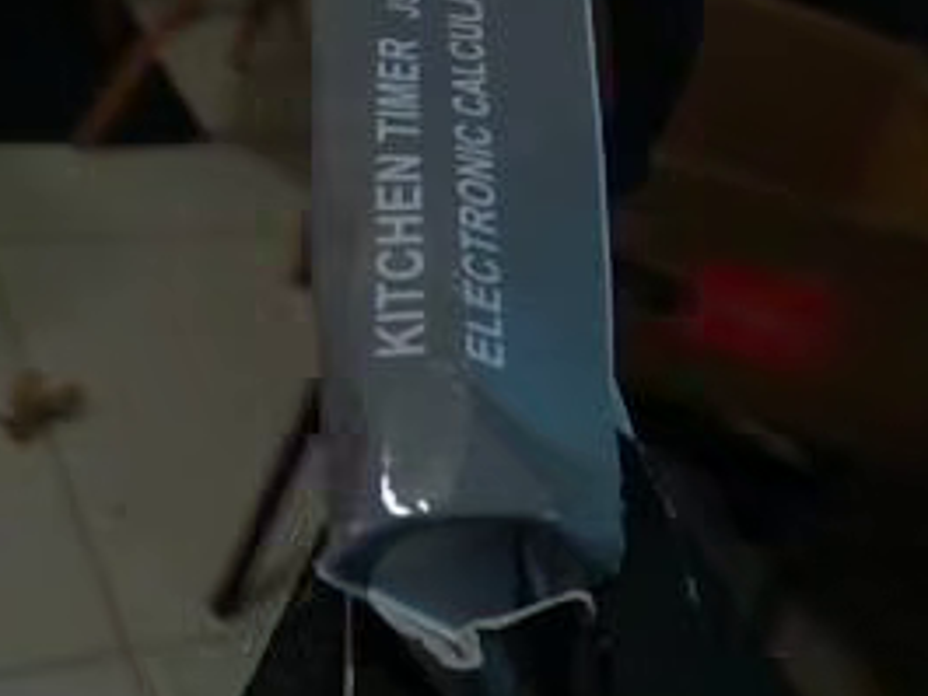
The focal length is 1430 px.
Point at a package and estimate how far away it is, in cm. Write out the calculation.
Location: (453, 215)
Edge pixels: (312, 181), (603, 175)
Size in the image = sqrt((603 - 312)^2 + (181 - 175)^2) = 291 px
Real size: about 1.8 cm
Distance from the camera = focal length * real size / size in the image = 1430 * 1.8 / 291 = 8.8 cm
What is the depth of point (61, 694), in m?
1.051
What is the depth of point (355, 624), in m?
0.076
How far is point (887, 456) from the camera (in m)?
0.931
